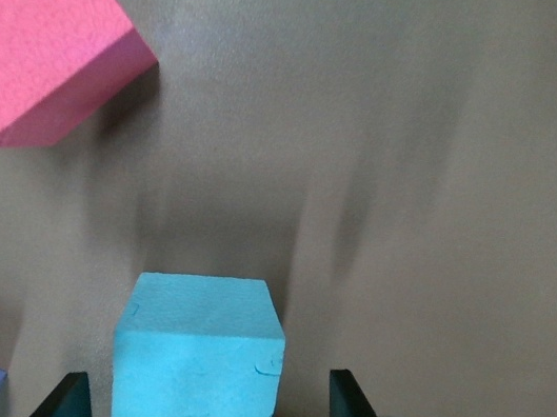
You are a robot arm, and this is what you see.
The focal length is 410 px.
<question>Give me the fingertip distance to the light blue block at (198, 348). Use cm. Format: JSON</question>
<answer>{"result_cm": 3.1}</answer>
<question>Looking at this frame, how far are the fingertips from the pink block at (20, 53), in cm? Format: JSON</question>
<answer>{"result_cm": 13.0}</answer>
